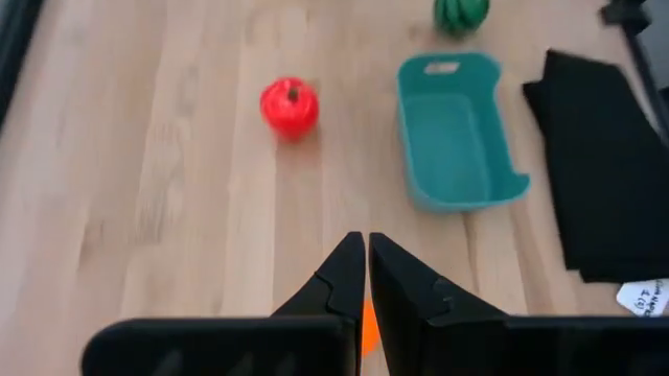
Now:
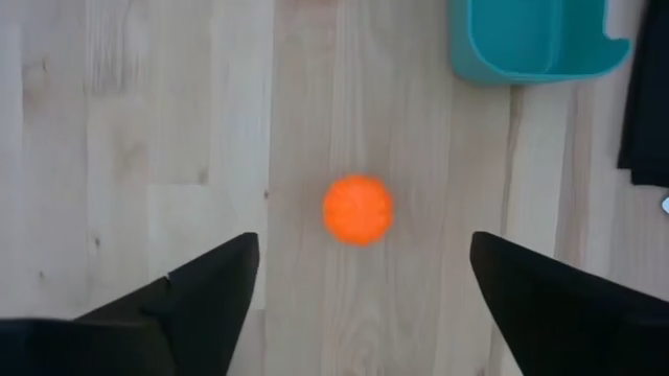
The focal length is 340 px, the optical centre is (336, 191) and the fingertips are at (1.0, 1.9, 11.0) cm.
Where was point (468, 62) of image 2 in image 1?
[419, 199]
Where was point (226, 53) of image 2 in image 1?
[239, 206]
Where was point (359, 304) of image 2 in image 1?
out of view
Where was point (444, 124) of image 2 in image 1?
[415, 249]
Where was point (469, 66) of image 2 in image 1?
[422, 202]
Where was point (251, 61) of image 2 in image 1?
[258, 210]
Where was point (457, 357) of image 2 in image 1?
out of view
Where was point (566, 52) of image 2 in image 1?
[495, 183]
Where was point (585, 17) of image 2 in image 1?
[498, 159]
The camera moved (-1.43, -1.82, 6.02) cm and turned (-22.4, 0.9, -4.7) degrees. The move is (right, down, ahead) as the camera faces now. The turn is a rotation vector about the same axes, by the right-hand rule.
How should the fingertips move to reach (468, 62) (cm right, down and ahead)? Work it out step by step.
In image 1: (419, 199)
Lens distortion: small
Without the rotation = (419, 199) rotated by (22.4, -0.9, 4.7) degrees = (423, 68)
Parallax in x = 423 - 468 = -45 px
Pixels from centre = 423 - 336 = 87 px
Depth = (focal length · move right - pixels from centre · move ahead) / parallax = (340 · (-1.43) - 87 · 6.02) / (-45) = (-486.2 - 523.74) / (-45) = -1009.94 / (-45) = 22.4 cm
Right of the camera = (x - centre x) · depth / focal length = (468 - 336) · 22.4 / 340 = 8.7 cm
Down from the camera = (y - centre y) · depth / focal length = (62 - 191) · 22.4 / 340 = -8.5 cm
From the fingertips = (right, down, depth) - fingertips = (8.7, -8.5, 22.4) - (1.0, 1.9, 11.0) = (7.7, -10.4, 11.4) cm
Would closing now pinch that exact spot? no
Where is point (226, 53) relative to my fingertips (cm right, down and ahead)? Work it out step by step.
In image 1: (239, 206)
Lens distortion: small
Without the rotation = (239, 206) rotated by (22.4, -0.9, 4.7) degrees = (231, 59)
Parallax in y = 59 - 53 = 6 px, too small to triangulate
Depth ≈ 25.1 cm
Right of the camera = (x - centre x) · depth / focal length = (226 - 336) · 25.1 / 340 = -8.1 cm
Down from the camera = (y - centre y) · depth / focal length = (53 - 191) · 25.1 / 340 = -10.2 cm
From the fingertips = (right, down, depth) - fingertips = (-8.1, -10.2, 25.1) - (1.0, 1.9, 11.0) = (-9.1, -12.1, 14.1) cm
Would closing now pinch that exact spot? no
